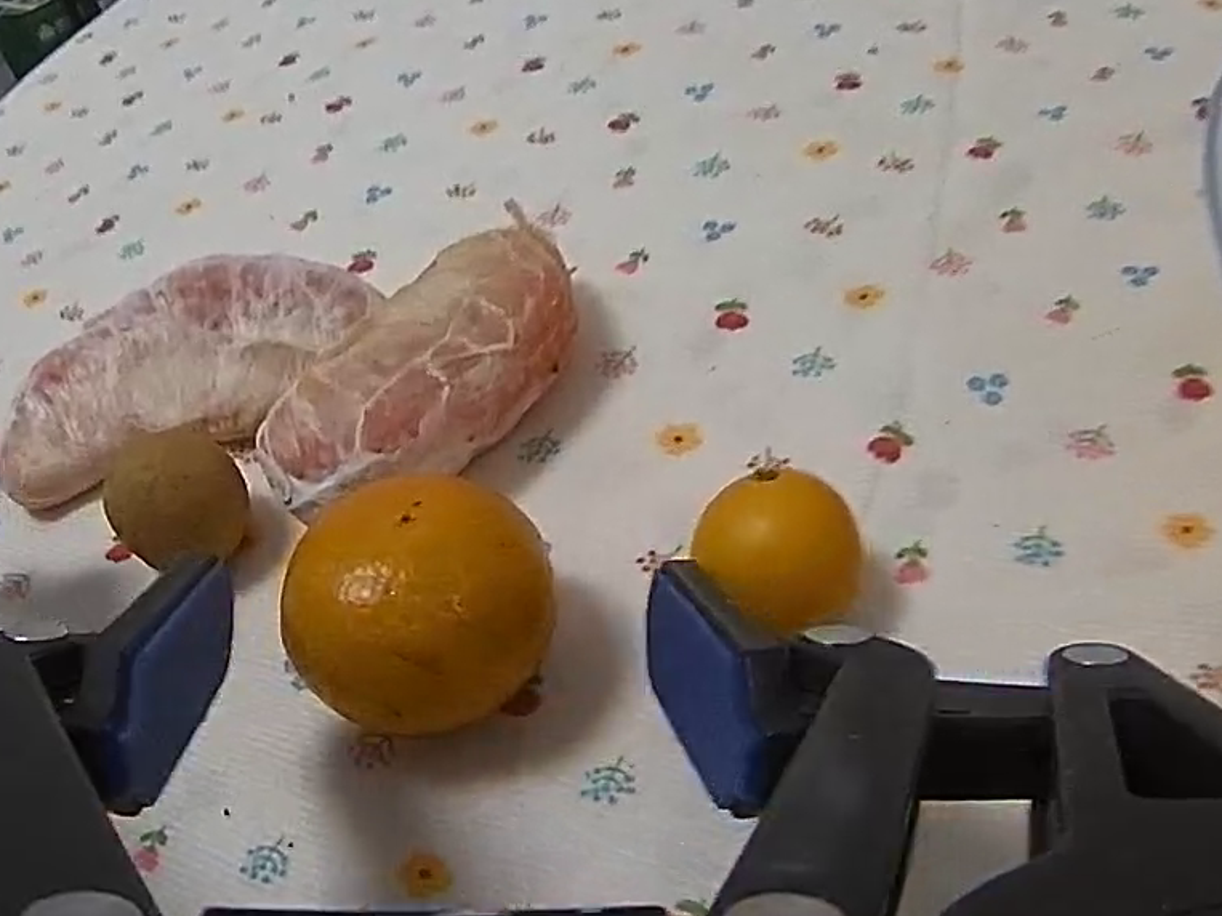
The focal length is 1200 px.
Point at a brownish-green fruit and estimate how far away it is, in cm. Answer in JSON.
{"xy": [175, 495], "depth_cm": 20.3}
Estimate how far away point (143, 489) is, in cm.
20.4
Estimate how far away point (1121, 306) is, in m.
0.194
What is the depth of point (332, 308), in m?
0.237
